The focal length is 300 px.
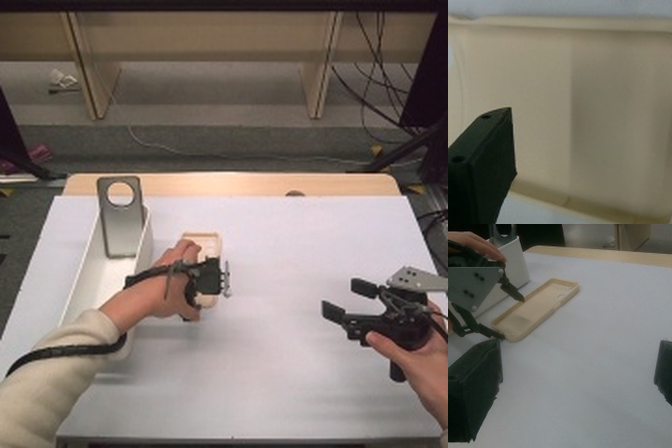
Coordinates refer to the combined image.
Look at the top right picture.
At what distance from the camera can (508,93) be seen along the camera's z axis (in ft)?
0.461

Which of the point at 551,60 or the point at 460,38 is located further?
the point at 460,38

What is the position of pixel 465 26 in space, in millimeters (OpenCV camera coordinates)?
(-45, -41, 144)

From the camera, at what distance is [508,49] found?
134 mm

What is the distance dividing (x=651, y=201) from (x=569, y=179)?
3.7 cm

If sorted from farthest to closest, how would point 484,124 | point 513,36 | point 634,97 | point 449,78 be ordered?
point 449,78, point 513,36, point 634,97, point 484,124

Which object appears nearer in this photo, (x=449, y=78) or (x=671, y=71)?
(x=671, y=71)

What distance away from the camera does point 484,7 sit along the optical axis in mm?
136

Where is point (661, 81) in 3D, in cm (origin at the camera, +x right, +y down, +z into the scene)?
(3.7, -1.1, 10.3)

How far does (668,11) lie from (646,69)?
0.070ft

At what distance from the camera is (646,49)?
10.4cm

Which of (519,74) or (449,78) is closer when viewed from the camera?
(519,74)

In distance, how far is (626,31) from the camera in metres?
0.106

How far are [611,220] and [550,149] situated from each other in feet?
0.132

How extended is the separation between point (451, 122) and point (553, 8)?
0.087 metres

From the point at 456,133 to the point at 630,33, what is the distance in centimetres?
10.8

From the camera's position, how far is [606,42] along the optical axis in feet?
0.363

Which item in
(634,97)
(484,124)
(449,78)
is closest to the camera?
(484,124)

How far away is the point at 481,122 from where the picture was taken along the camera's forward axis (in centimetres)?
8.5

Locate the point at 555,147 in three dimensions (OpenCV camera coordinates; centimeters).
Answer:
(-0.2, 1.6, 13.4)

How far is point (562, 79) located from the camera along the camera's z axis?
4.89 inches

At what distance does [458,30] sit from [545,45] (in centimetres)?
5.0

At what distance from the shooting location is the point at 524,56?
0.429ft
